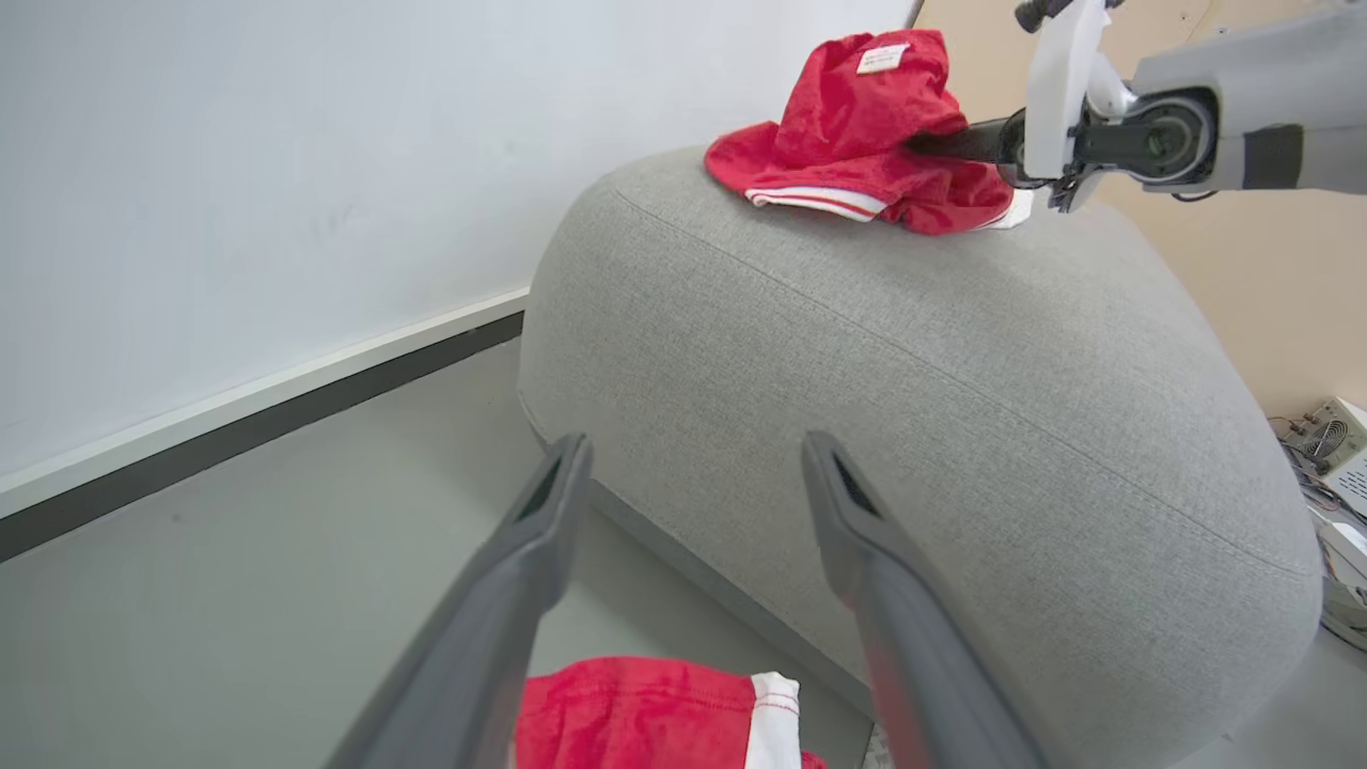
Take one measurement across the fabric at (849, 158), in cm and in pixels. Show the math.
True span ≈ 13.4 cm
Opposite edges: (755, 202), (958, 109)
Span in pixels = √((958 - 755)² + (202 - 109)²) = 223 px
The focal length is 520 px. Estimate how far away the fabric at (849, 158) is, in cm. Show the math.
Distance from the camera = focal length · true span / span in pixels = 520 · 13.4 / 223 = 31.2 cm
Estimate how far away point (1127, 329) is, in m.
0.339
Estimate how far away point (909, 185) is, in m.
0.323
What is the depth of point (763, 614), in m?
0.408
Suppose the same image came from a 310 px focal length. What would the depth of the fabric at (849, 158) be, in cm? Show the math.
Distance from the camera = focal length · true span / span in pixels = 310 · 13.4 / 223 = 18.6 cm
